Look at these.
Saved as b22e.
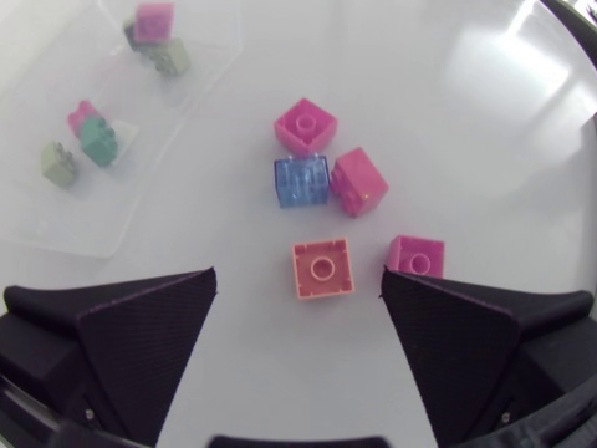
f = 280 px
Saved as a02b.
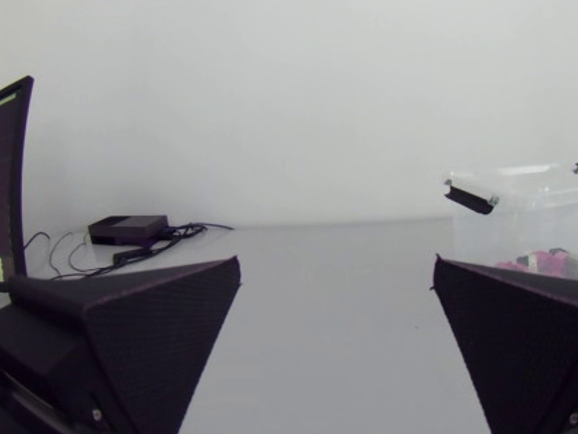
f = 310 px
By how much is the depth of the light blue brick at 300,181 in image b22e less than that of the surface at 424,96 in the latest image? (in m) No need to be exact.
0.51 metres
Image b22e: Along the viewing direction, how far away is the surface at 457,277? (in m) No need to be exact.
0.17 metres
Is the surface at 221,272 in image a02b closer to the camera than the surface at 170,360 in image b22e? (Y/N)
N
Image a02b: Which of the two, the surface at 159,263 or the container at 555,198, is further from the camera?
the surface at 159,263
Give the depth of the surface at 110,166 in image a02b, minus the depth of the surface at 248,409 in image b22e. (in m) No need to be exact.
0.74 metres
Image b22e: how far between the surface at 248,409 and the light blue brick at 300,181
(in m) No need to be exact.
0.15 metres
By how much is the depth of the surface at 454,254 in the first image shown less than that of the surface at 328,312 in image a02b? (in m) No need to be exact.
0.25 metres
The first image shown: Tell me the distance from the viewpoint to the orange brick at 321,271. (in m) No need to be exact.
0.16 metres
